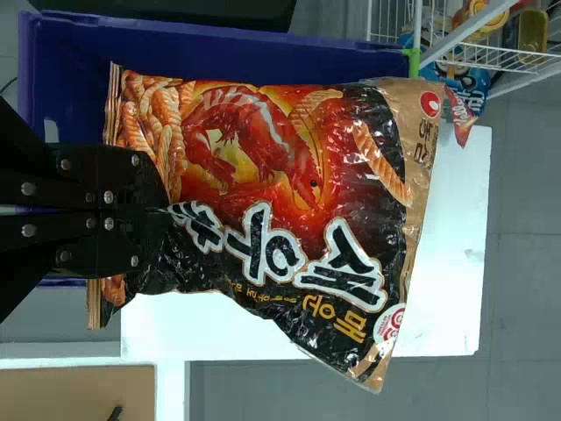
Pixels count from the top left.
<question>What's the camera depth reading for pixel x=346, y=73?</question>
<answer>around 15.0 cm</answer>
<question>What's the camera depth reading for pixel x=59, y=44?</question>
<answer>around 13.1 cm</answer>
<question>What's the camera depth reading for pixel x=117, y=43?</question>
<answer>around 13.1 cm</answer>
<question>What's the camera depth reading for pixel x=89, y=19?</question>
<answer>around 12.0 cm</answer>
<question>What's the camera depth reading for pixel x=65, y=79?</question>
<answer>around 13.7 cm</answer>
